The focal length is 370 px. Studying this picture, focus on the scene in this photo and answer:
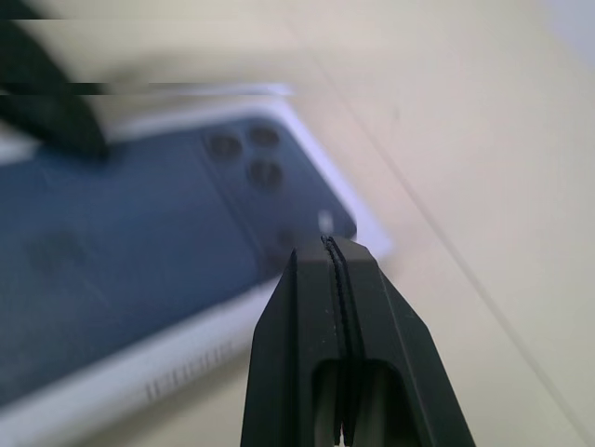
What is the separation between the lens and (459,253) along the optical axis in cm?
19.6

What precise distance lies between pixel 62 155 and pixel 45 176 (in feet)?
0.04

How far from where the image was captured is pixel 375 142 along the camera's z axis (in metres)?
0.22

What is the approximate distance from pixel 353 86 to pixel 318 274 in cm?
20.2

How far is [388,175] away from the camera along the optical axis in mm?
208

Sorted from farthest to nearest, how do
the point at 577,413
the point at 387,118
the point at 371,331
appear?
1. the point at 387,118
2. the point at 577,413
3. the point at 371,331

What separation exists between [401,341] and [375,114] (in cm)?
19.9

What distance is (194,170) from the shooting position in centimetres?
15.7

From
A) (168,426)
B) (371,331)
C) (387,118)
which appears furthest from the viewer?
(387,118)

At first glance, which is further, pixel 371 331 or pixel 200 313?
pixel 200 313

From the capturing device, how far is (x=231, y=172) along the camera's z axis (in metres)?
0.16

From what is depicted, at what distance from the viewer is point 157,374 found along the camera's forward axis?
0.11 metres

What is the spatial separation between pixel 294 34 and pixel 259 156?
127 mm

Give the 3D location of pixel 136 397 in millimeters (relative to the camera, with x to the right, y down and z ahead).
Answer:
(-48, 53, 111)

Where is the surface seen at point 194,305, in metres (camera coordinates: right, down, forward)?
(-0.033, 0.028, 0.124)

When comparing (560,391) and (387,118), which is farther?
(387,118)

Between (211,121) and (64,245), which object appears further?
(211,121)

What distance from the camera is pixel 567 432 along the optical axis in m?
0.16

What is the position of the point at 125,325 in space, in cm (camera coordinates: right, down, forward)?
(-5.3, 3.2, 11.5)

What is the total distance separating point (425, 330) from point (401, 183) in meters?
0.15

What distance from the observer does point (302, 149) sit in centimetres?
19.1

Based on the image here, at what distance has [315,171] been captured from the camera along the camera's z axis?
185 millimetres

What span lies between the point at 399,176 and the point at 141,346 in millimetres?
160
